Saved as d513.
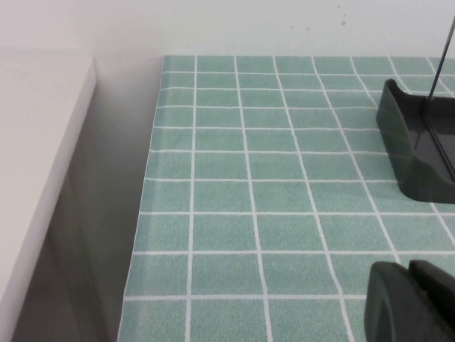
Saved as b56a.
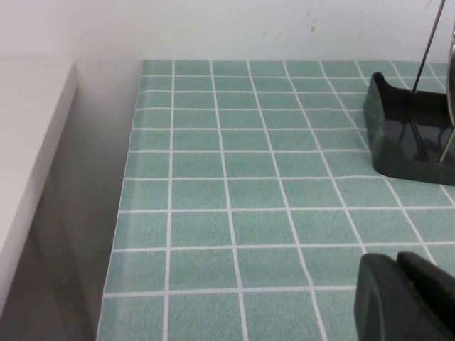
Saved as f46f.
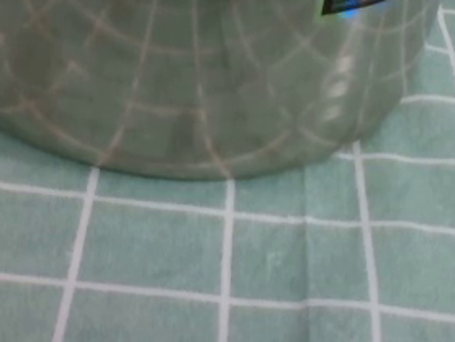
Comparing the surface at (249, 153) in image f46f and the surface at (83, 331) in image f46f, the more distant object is the surface at (249, 153) in image f46f.
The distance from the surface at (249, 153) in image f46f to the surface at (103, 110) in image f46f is 5.2 cm.
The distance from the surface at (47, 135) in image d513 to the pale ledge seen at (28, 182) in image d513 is 7.4 cm.
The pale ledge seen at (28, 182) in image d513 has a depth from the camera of 39.0 cm.
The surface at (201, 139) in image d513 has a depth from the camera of 45.1 cm.
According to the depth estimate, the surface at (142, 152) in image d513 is 69.1 cm from the camera.
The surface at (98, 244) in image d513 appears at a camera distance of 80.5 cm.
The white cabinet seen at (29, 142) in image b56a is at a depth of 43.2 cm.
